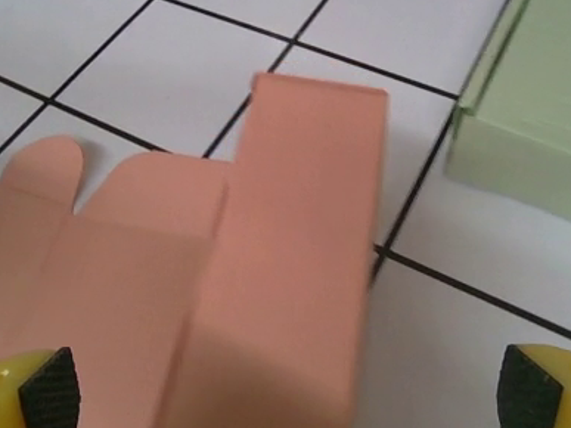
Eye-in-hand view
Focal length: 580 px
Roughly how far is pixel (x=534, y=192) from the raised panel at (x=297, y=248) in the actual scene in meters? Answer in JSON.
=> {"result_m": 0.160}
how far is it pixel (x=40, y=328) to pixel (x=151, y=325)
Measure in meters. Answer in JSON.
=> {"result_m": 0.047}
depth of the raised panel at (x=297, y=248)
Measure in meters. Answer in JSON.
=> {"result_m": 0.141}
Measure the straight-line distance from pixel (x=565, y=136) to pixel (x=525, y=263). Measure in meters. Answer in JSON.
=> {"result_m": 0.056}
